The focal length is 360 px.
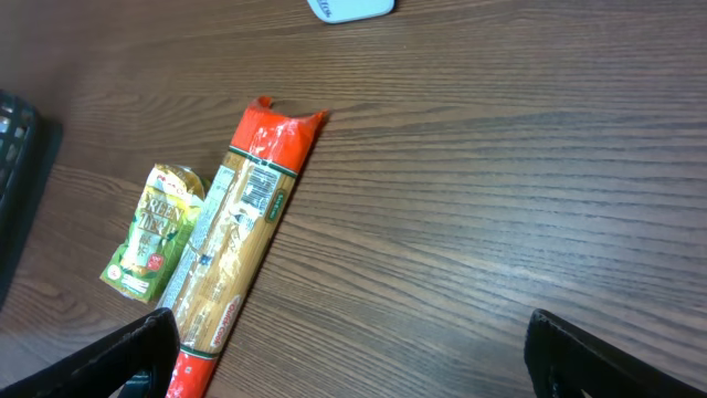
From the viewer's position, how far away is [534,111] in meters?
0.273

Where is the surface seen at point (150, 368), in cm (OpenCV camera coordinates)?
(-4.6, 4.0, 8.3)

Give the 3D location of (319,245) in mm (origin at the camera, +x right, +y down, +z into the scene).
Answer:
(-27, 44, 322)

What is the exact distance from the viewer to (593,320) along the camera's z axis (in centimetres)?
22.5

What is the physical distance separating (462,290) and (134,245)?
0.984 feet

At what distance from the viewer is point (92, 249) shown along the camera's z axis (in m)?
0.464

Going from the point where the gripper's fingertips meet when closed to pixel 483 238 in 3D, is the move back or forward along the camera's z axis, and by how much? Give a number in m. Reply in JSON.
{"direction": "forward", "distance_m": 0.171}

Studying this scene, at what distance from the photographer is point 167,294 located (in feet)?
1.104

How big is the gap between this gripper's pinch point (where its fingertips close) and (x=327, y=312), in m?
0.218

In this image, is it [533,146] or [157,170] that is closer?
[533,146]

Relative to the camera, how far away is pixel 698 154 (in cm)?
22.4

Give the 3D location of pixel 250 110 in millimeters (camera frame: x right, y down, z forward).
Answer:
(-99, -86, 353)

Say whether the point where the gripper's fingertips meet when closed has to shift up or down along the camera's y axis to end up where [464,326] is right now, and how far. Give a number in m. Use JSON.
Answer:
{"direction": "down", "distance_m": 0.058}

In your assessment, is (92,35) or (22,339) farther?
(92,35)

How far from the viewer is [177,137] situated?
1.466 ft

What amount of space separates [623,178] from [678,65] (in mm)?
86

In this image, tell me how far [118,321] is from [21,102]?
37.7 cm

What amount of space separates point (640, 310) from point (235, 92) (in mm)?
421

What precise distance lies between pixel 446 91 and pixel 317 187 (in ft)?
0.471

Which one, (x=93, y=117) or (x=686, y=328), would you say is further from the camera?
(x=93, y=117)

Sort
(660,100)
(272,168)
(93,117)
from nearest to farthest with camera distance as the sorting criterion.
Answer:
(660,100), (272,168), (93,117)

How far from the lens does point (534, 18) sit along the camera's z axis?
0.292m

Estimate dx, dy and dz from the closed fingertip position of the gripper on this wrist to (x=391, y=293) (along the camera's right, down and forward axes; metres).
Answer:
(0.033, 0.041, 0.189)

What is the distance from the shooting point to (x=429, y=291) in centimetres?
27.2

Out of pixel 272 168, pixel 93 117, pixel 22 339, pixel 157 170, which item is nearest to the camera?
pixel 272 168

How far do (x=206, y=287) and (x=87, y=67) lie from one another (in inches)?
20.14

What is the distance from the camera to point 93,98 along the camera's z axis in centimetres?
56.3
